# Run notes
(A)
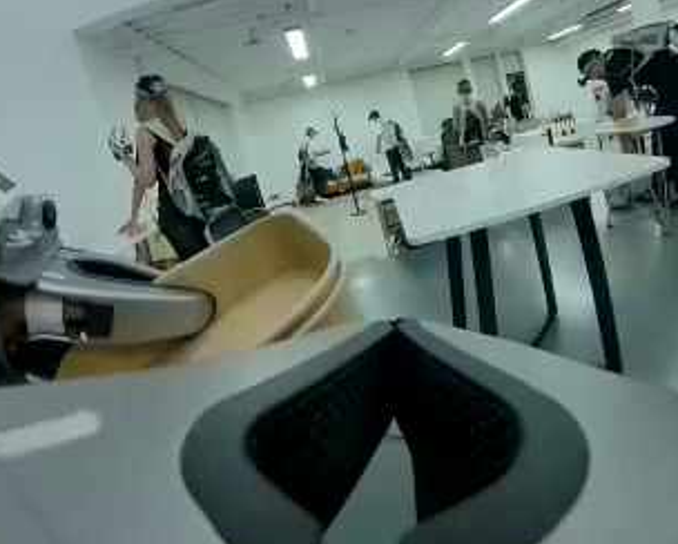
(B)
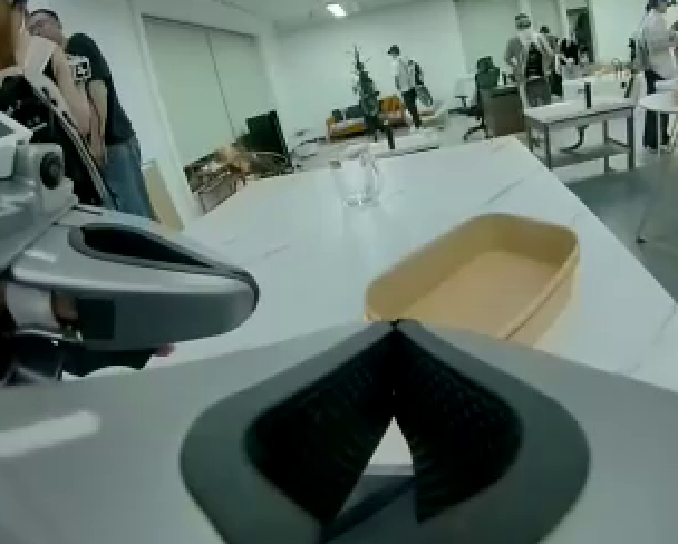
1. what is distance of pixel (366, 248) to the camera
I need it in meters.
0.44 metres.
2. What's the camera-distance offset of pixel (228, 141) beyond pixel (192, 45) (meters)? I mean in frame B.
0.89 metres.
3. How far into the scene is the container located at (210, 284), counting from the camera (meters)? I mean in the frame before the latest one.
0.23 metres.
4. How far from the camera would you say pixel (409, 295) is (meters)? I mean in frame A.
2.07 metres.
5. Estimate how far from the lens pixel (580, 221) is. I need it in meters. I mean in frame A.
0.79 metres.
